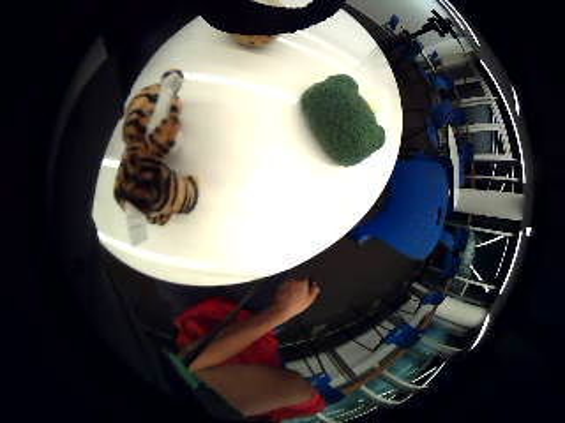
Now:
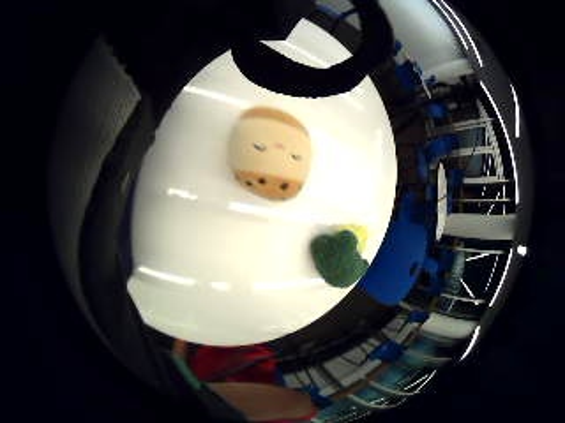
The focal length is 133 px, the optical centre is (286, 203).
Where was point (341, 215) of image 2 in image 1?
hidden
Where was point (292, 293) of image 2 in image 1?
[285, 166]
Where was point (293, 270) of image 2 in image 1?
[284, 128]
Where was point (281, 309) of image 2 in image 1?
[269, 194]
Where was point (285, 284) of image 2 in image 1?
[273, 146]
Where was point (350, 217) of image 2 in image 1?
hidden
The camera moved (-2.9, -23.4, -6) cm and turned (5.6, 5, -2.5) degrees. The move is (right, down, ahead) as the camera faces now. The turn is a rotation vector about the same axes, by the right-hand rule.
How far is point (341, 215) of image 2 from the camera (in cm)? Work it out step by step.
Same point in image 1: hidden, so can't triangulate
Estimated depth ≈ 29.7 cm
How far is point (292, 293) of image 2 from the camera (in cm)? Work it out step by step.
Same point in image 1: (285, 166)
Lens distortion: too large to triangulate
Estimated depth ≈ 25.7 cm
